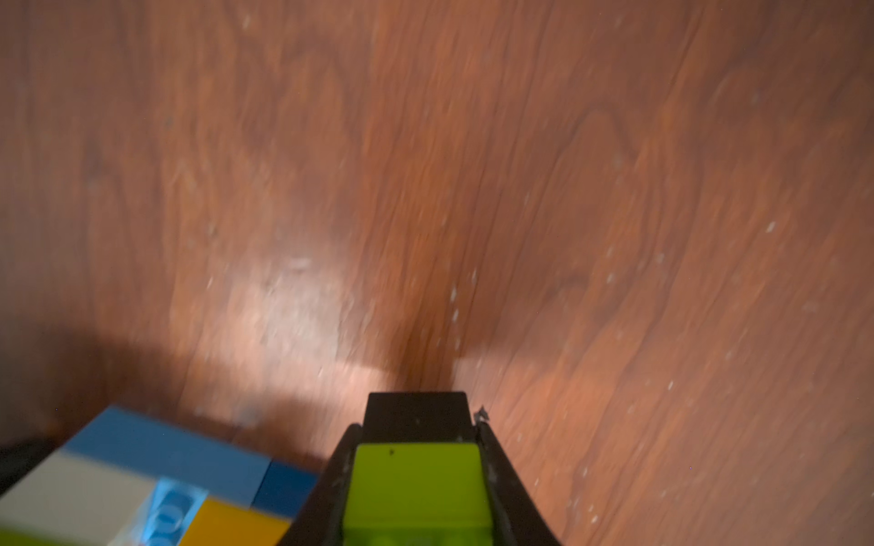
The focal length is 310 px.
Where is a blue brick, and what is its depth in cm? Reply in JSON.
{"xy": [125, 440], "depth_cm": 10.8}
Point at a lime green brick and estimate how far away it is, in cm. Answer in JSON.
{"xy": [417, 499], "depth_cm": 6.7}
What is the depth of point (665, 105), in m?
0.091
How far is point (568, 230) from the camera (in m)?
0.102
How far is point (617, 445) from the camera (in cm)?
13.2
